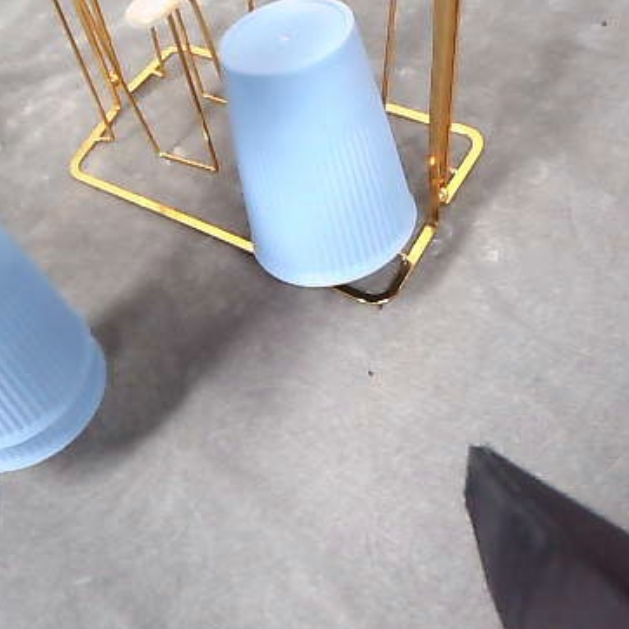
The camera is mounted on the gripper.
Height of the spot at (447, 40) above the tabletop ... 12.1 centimetres.
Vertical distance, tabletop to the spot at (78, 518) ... 0.0 centimetres.
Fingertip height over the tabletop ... 23.5 centimetres.
